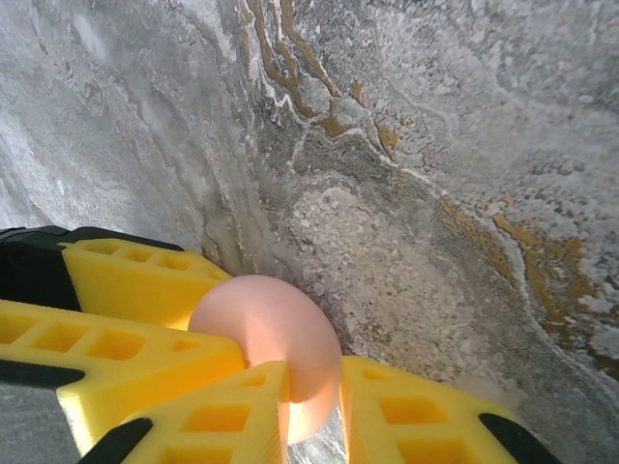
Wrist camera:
[request] I need to know: is the spot at (568, 394) over 5 cm from the camera? Write 1 for yes and 0 for no.
[reply] 1
[request] How far is it from the spot at (568, 394) over to the spot at (50, 293) in centimeters?
[reply] 13.7 cm
[request] The spot at (355, 284) or the spot at (601, 233): which one is nearer the camera?
[reply] The spot at (601, 233)
[request] Find the distance between the spot at (601, 233) and the spot at (329, 95). (in centimeters)
[reply] 6.1 cm
[request] What distance separates the spot at (329, 95) from the camera in centimeters?
[reply] 9.0 cm
